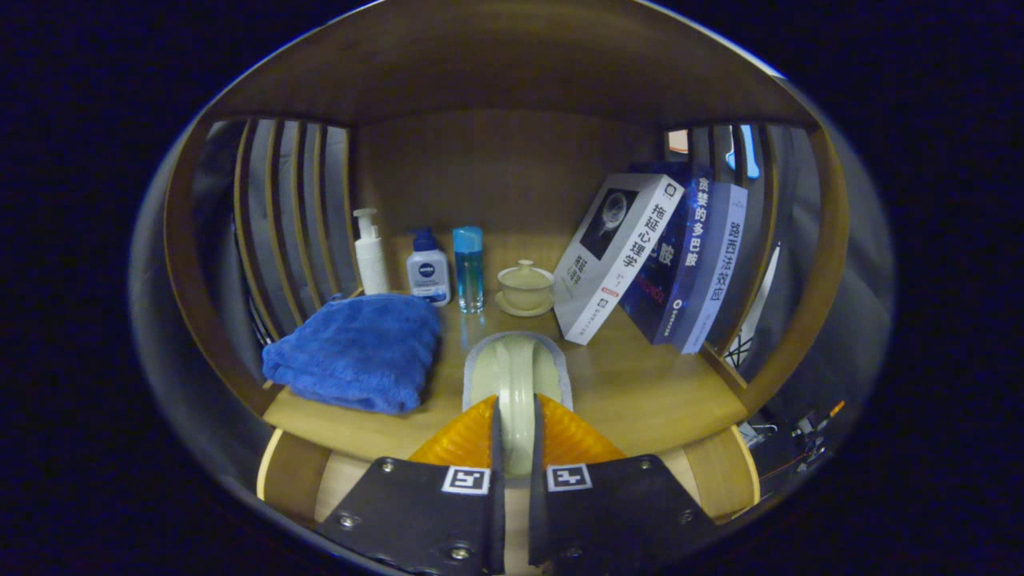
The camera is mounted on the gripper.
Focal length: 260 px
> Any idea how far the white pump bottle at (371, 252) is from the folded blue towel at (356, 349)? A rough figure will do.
~8in
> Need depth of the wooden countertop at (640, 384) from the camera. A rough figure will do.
~10in
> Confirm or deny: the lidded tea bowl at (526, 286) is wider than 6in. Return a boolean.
false
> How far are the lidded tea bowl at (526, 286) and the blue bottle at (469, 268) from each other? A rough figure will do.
~3in
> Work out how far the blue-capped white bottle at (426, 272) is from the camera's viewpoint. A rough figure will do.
~15in
